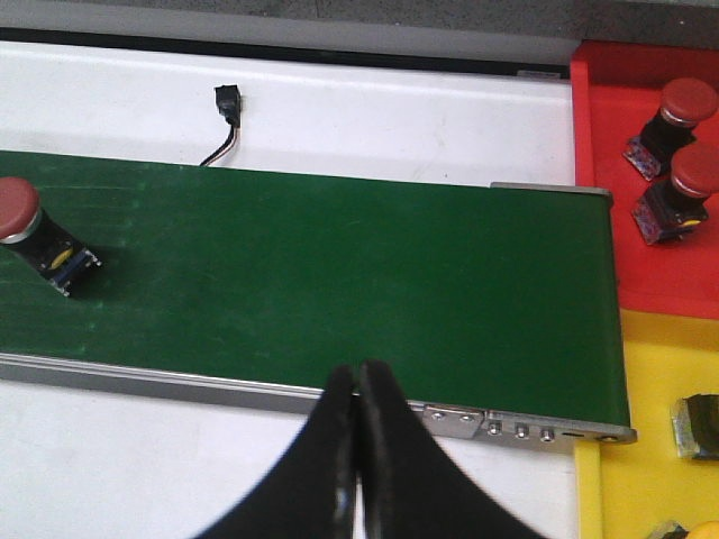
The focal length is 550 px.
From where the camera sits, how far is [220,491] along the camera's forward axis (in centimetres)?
35.6

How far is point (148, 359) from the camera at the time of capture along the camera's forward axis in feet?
1.076

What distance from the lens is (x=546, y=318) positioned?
0.327 m

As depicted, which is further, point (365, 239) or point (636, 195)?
point (636, 195)

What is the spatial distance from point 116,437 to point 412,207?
0.252 metres

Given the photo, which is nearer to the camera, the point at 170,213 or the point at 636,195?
the point at 170,213

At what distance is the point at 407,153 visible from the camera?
47.4 centimetres

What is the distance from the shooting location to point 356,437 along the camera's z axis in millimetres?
87

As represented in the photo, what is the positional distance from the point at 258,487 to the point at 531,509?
12.59 inches

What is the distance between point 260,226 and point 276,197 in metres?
0.025

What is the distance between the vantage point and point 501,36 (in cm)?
47.2

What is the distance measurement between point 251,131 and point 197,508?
0.305 metres

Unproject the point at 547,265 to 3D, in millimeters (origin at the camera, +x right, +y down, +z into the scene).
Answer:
(118, 6, 342)

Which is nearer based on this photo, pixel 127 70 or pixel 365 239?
pixel 365 239

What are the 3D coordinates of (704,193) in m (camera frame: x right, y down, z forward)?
(0.223, -0.040, 0.357)

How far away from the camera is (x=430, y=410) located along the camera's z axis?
0.307 m

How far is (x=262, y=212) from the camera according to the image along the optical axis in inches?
14.61

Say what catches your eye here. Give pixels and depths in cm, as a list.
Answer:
- yellow tray [642,392]: 36.7 cm
- red tray [607,168]: 45.2 cm
